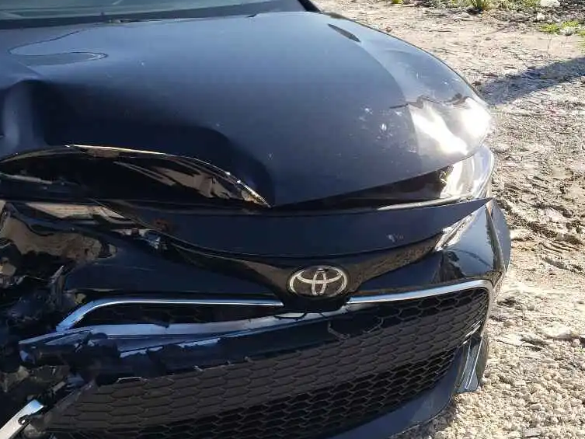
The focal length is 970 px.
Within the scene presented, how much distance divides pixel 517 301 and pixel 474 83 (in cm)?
332

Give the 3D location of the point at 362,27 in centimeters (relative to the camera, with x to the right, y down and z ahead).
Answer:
(22, -62, 323)

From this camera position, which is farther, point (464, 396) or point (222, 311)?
point (464, 396)

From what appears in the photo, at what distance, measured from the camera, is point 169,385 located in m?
2.06

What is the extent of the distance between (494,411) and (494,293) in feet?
1.77

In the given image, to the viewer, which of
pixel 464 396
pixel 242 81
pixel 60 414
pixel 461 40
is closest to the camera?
pixel 60 414

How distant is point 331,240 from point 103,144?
54 centimetres

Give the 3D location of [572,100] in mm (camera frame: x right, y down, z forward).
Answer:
(1752, -750, 6420)

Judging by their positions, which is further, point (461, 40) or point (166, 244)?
point (461, 40)

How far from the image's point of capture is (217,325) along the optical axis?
6.84ft

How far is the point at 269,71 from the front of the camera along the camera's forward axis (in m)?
2.56

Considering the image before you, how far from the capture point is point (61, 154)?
6.82ft

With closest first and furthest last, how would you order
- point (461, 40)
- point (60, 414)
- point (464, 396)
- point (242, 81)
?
point (60, 414), point (242, 81), point (464, 396), point (461, 40)

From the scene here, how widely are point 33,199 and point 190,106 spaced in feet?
1.50

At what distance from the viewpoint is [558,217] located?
457cm

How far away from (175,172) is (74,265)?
11.9 inches

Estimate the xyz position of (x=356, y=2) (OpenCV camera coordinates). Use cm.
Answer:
(67, -230, 1055)

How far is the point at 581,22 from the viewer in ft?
29.7

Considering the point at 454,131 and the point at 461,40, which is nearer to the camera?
the point at 454,131

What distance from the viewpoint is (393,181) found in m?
2.31

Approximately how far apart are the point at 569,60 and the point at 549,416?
16.5ft

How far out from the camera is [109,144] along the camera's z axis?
2.11m

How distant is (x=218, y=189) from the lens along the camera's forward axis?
83.8 inches
